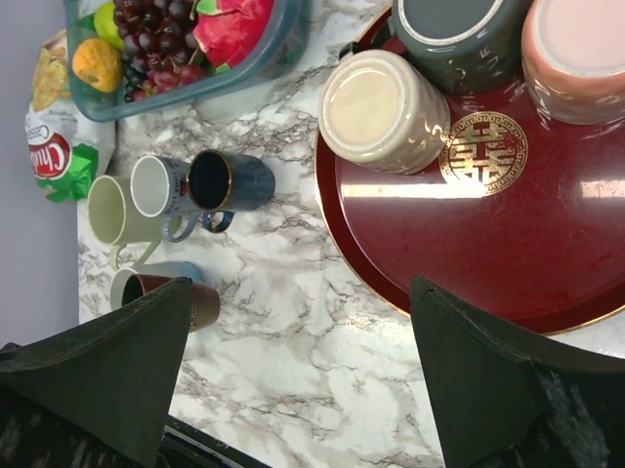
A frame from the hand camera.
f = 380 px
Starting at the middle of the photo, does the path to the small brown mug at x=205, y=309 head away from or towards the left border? towards
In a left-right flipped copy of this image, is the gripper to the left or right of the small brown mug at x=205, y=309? left
